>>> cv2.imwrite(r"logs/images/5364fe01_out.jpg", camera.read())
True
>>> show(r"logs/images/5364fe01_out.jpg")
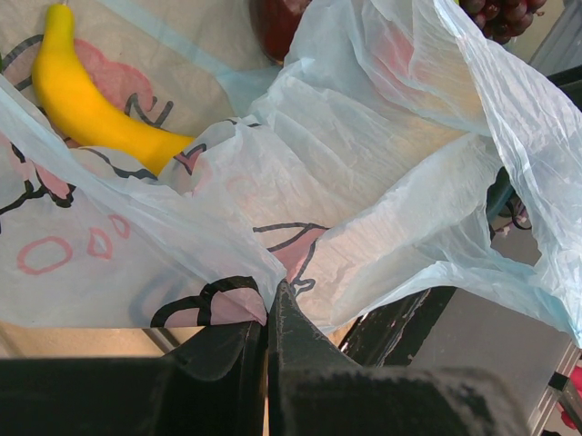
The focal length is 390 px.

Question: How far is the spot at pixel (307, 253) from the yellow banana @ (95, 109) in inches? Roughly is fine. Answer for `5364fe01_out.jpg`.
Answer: 7 in

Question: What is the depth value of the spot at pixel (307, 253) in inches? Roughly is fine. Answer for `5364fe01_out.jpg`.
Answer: 6 in

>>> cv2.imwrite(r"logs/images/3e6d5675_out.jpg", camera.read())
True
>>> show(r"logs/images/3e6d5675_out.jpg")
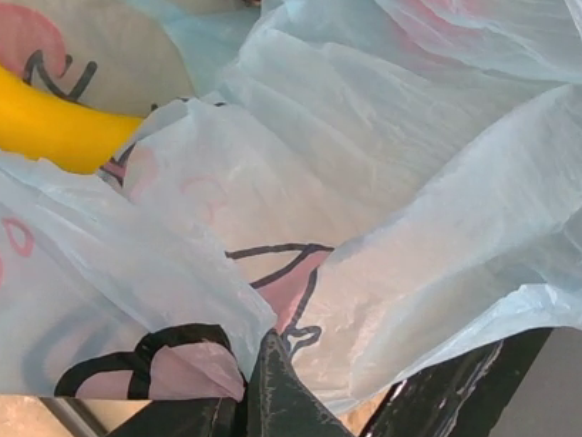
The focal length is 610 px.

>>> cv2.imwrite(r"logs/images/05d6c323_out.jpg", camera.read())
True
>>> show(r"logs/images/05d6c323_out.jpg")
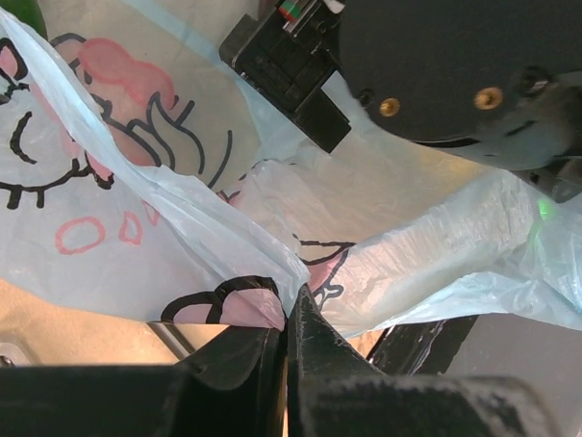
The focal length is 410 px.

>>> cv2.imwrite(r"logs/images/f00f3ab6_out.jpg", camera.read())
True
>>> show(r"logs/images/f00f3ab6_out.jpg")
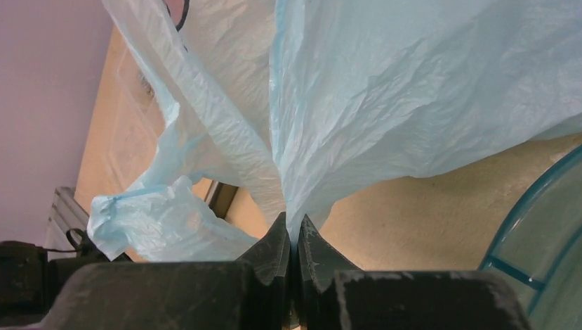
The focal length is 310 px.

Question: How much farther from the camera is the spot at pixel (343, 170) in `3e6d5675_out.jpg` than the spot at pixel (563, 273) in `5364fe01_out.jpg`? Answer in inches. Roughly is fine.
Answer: 2 in

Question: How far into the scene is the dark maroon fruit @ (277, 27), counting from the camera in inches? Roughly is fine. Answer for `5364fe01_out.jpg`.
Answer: 12 in

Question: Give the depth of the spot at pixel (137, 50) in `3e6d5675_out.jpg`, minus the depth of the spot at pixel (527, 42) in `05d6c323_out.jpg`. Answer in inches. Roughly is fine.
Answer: 9 in

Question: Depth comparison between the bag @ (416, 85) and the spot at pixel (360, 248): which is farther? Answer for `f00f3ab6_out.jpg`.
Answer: the spot at pixel (360, 248)

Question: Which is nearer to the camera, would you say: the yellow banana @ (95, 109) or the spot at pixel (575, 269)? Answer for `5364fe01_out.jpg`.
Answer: the spot at pixel (575, 269)

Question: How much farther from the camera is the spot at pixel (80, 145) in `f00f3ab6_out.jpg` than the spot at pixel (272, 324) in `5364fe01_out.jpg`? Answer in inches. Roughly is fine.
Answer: 21 in

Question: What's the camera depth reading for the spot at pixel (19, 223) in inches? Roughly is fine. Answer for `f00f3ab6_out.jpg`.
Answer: 23 in

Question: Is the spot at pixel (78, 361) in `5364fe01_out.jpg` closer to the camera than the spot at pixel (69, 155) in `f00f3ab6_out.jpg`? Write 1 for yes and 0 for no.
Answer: 1

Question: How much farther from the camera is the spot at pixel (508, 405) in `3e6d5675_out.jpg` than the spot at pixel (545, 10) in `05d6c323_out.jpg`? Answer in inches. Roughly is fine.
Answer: 17 in

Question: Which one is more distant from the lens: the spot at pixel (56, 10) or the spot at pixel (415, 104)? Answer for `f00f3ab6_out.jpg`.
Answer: the spot at pixel (56, 10)

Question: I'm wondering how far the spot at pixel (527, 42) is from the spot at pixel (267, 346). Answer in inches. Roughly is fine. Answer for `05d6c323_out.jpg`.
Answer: 3 in

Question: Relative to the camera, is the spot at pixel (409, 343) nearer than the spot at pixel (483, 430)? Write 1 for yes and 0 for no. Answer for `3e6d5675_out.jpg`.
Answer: 1

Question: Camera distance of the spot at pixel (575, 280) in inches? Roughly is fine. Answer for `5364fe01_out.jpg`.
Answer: 6 in

